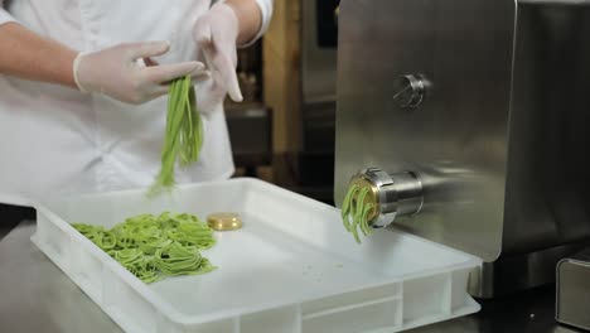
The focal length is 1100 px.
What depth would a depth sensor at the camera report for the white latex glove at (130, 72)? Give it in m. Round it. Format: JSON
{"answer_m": 1.6}
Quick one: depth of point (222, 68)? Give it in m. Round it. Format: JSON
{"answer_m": 1.7}
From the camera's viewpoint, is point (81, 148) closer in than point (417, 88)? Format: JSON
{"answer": false}
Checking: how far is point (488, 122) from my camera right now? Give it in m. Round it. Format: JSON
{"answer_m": 1.3}
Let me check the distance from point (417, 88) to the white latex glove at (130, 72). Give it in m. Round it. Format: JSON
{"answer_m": 0.5}
